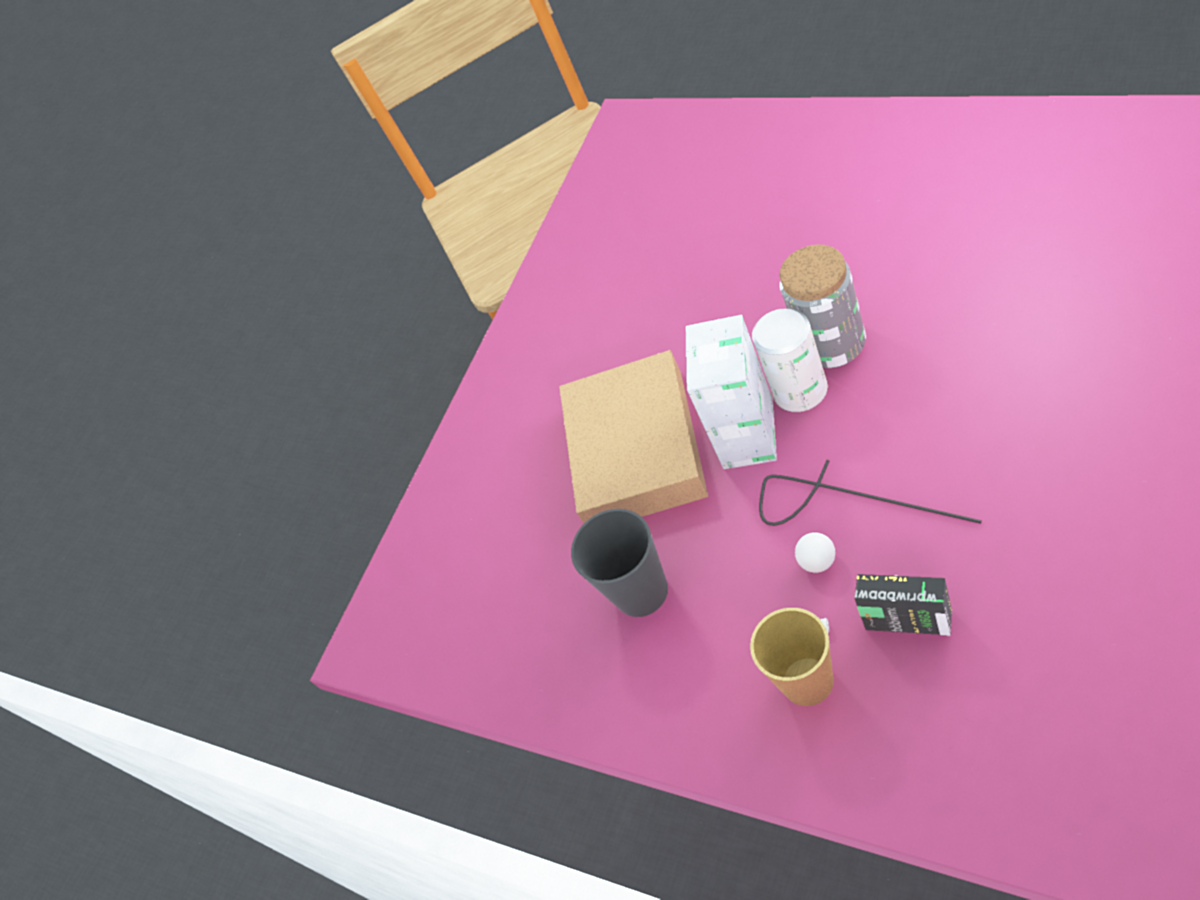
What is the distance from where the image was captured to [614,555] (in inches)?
52.69

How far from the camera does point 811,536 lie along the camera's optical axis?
127.0 cm

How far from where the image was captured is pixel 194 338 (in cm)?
329.6

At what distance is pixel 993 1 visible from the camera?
2976 millimetres

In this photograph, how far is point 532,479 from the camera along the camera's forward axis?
58.84 inches

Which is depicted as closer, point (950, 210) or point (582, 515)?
point (582, 515)

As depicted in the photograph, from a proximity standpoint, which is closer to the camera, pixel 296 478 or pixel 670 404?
pixel 670 404

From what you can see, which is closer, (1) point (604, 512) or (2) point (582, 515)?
(1) point (604, 512)

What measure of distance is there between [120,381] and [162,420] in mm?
259

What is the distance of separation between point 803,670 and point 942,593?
0.171m

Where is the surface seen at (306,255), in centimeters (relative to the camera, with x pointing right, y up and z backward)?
(-83.2, 55.2, -333.7)

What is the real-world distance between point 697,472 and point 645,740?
31.0 cm

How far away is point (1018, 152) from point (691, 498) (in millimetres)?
637

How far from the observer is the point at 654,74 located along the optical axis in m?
3.268

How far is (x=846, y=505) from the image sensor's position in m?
1.324

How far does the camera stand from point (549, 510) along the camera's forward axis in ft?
4.785

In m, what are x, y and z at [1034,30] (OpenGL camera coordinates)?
(1.060, 1.023, -2.870)
